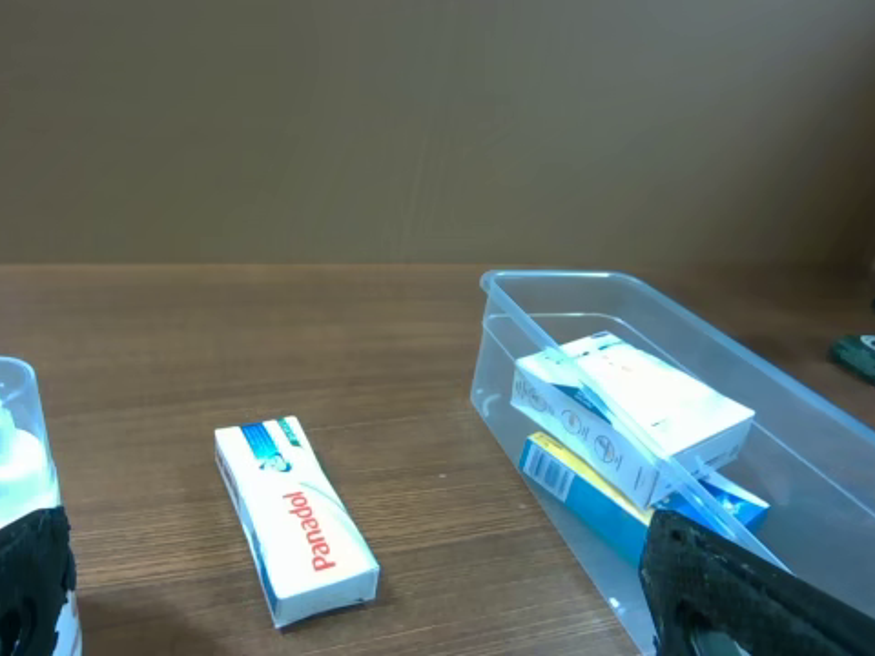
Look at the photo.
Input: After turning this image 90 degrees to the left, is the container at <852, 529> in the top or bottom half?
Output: Top.
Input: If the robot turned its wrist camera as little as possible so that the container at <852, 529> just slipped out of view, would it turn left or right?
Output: Left.
